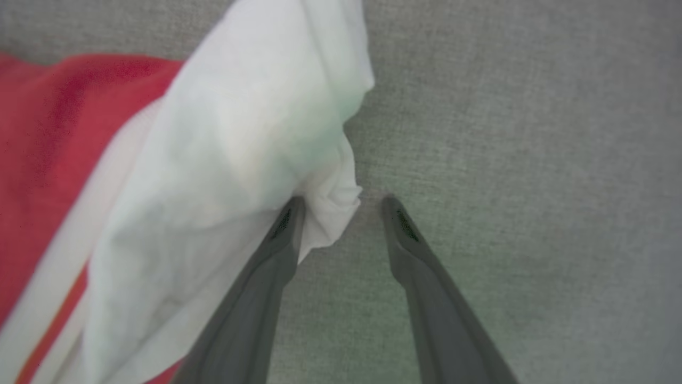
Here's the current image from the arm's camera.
* **the surface at (466, 366) depth value:** 54 millimetres
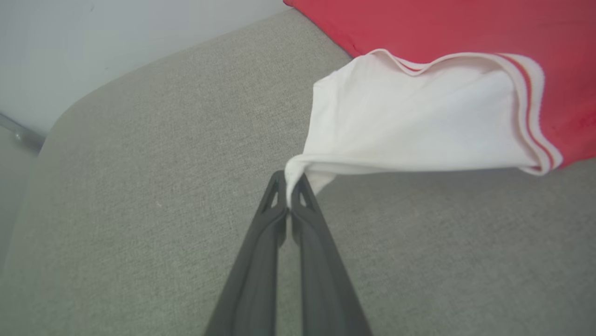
* **the surface at (151, 95) depth value:** 281 millimetres
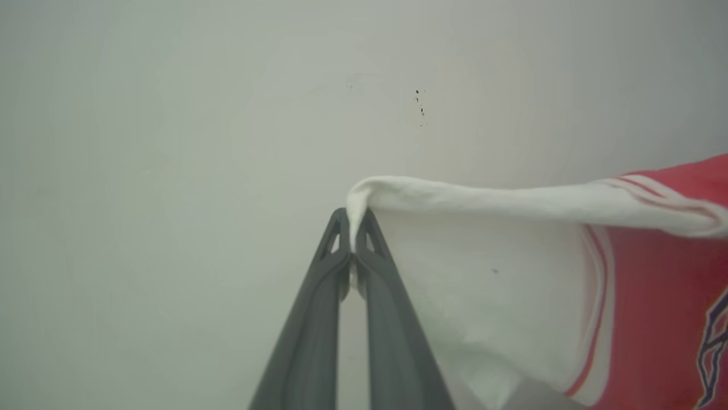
* **the surface at (62, 116) depth value:** 293 millimetres
